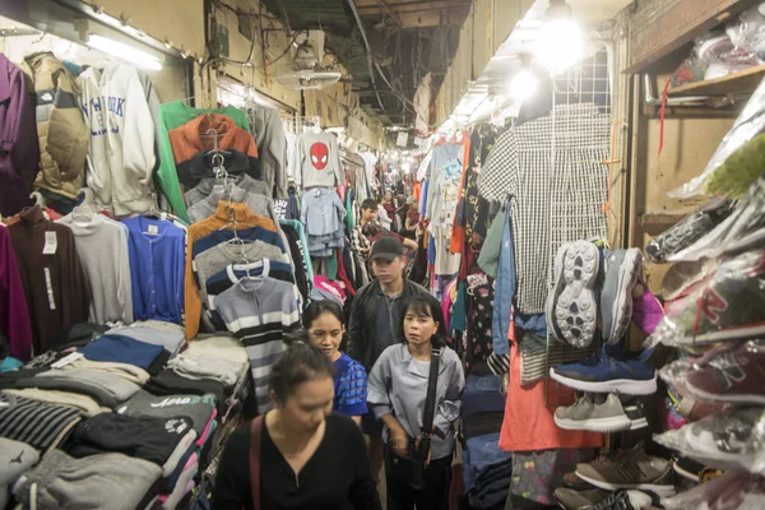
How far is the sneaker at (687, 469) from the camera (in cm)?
193.7
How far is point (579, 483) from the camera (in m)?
2.54
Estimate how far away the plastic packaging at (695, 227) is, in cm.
135.4
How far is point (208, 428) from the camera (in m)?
2.03
